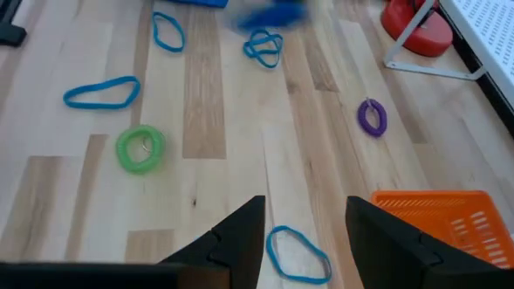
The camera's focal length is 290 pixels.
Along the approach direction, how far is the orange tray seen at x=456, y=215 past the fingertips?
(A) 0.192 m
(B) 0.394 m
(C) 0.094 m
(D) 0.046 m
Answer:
A
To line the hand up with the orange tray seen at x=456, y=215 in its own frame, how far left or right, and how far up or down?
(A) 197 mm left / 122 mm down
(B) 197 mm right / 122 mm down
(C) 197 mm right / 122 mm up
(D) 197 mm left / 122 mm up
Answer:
B
